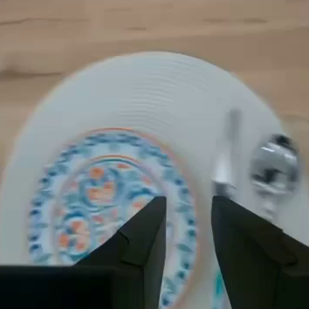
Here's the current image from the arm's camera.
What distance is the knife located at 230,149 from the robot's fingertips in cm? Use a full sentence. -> Right now, the knife located at 230,149 is 17.0 cm from the gripper tips.
